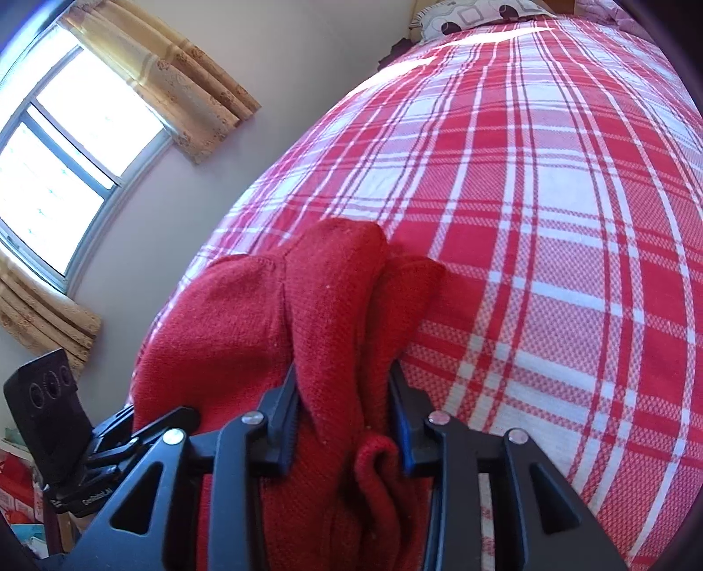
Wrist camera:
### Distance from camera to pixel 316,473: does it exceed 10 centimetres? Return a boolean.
false

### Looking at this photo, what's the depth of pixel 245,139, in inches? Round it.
around 43 inches

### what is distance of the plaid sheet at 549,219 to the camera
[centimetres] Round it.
around 12 centimetres

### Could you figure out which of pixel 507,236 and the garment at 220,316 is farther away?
the garment at 220,316

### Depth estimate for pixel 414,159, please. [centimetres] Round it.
around 22 centimetres

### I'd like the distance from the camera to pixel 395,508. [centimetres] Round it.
around 8 centimetres

